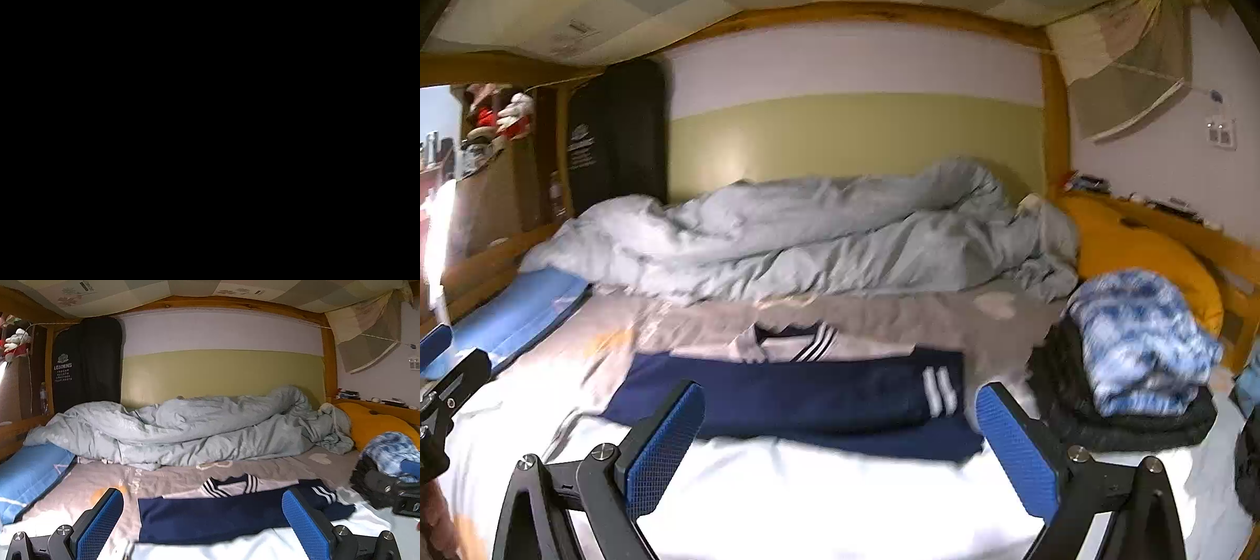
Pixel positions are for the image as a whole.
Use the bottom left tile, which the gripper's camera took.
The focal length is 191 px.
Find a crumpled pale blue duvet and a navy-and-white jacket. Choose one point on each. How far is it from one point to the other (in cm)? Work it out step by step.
Crumpled pale blue duvet: at (172, 429), depth ≈ 78.5 cm
Navy-and-white jacket: at (219, 519), depth ≈ 43.2 cm
Difference in the image plane ≈ 28.2 cm
Depth difference = 78.5 - 43.2 = 35.3 cm
Total distance = sqrt(difference in the image plane^2 + depth difference^2) = sqrt(28.2^2 + 35.3^2) = 45.2 cm
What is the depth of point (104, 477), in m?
0.676
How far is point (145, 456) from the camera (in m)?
0.766
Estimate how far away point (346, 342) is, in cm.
90.1
